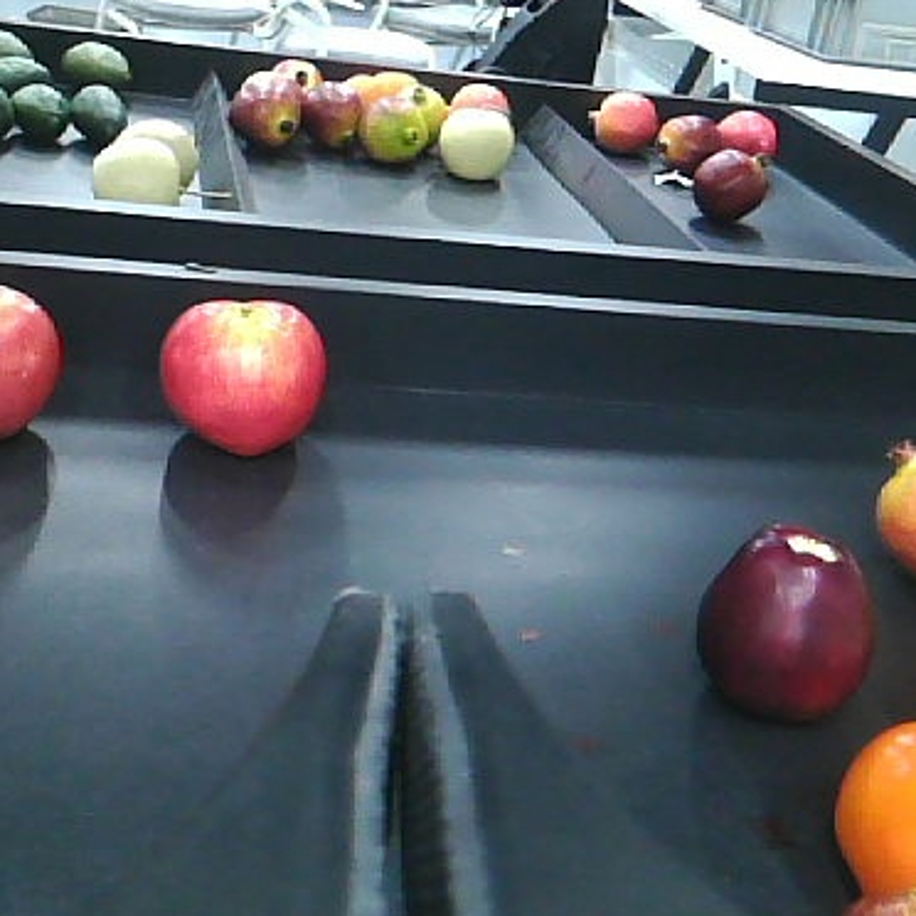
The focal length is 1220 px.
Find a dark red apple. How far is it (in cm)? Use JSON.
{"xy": [789, 611], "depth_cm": 53.5}
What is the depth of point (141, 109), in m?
1.489
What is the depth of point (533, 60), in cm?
254.0
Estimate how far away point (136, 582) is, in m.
0.605
